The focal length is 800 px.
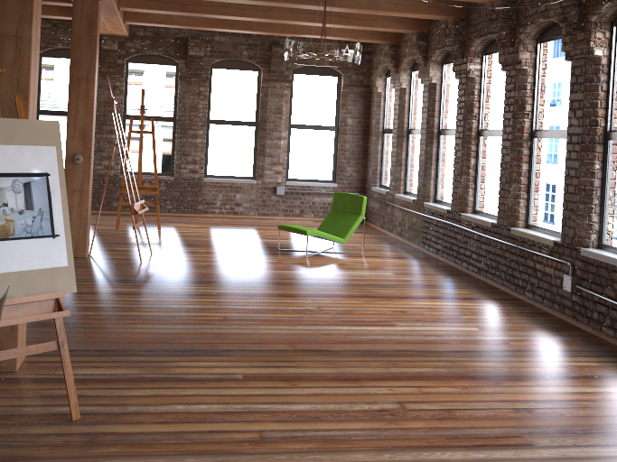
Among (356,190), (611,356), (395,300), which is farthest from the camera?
(356,190)

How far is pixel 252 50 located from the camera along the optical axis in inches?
555

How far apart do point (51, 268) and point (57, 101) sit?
33.9 feet

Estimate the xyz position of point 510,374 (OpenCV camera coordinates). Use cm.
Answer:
(139, 97, 559)

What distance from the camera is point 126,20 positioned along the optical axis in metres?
11.9

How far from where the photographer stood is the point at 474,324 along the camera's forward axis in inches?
277

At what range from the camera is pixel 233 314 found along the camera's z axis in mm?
6919

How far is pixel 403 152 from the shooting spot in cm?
1278

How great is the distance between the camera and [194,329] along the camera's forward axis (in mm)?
6335

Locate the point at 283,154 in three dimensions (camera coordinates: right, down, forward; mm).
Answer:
(-460, -1391, 14512)

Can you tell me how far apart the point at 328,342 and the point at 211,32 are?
29.8ft

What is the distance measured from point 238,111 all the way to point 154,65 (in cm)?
171

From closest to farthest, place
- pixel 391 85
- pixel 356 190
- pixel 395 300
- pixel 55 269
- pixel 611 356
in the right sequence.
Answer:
pixel 55 269 → pixel 611 356 → pixel 395 300 → pixel 391 85 → pixel 356 190

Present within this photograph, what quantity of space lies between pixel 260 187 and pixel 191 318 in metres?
7.92

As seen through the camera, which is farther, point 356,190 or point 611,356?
point 356,190

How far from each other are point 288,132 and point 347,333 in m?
8.55

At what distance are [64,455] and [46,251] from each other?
1.05m

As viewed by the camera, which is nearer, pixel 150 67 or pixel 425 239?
pixel 425 239

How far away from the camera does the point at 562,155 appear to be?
7.81 meters

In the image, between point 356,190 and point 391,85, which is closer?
point 391,85

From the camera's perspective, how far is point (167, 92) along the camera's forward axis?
1415 centimetres

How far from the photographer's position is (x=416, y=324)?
6910 mm

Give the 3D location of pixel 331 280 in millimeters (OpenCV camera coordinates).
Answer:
(255, 526, 8770)
